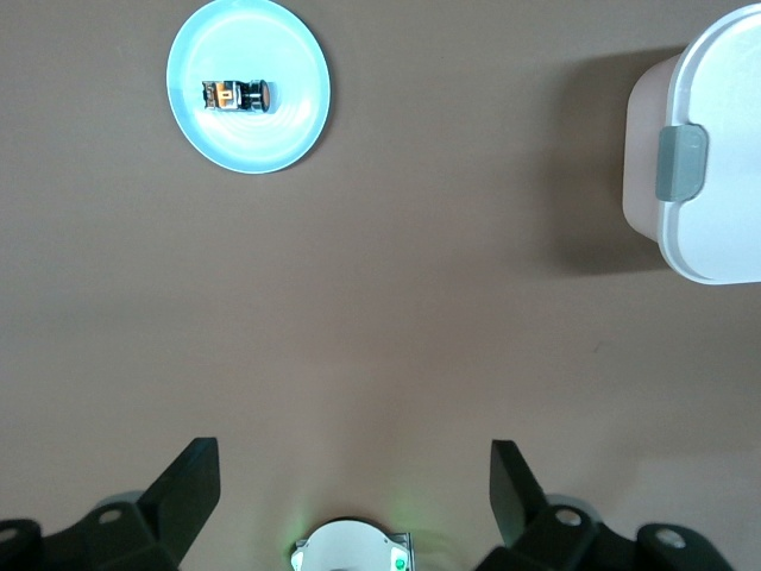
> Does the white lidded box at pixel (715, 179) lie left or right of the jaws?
right
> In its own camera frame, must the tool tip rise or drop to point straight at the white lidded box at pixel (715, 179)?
up
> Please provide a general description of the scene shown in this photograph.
The photograph looks down on a light blue round plate holding a small toy vehicle, with a white lidded container that has a grey clasp partly visible at the right. Two black gripper fingers extend into view from the bottom corners, and a white rounded device with green lights appears between them. The remainder of the plain surface is largely empty.
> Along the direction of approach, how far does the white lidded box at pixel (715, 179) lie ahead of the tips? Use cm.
25.4 cm
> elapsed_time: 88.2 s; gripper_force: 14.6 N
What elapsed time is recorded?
88.2 s
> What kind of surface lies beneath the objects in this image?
The objects rest on a plain, smooth, greyish-beige surface.
